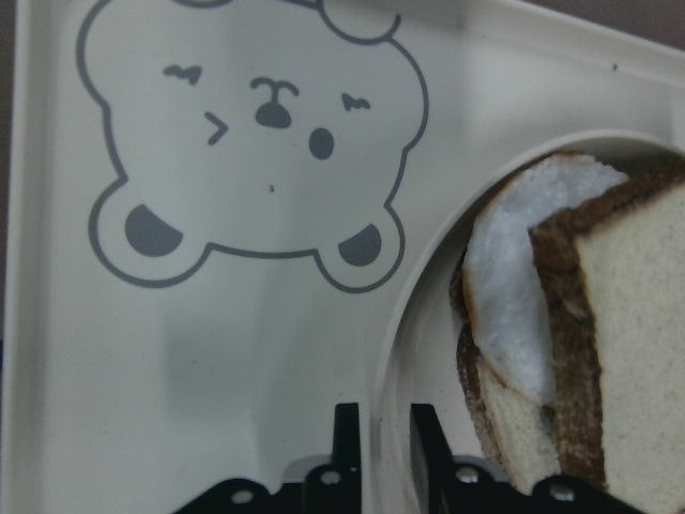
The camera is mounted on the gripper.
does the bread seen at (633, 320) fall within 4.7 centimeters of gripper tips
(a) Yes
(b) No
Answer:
(b)
